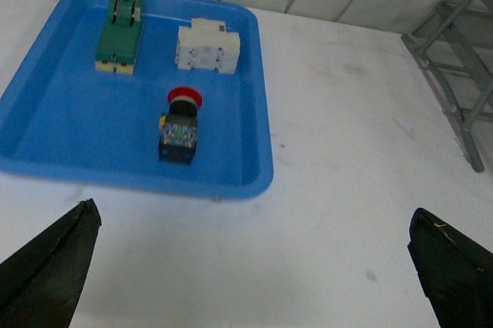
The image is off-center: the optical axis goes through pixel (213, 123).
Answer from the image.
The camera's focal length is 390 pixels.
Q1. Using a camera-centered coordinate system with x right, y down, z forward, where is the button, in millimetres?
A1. (-32, 2, 374)

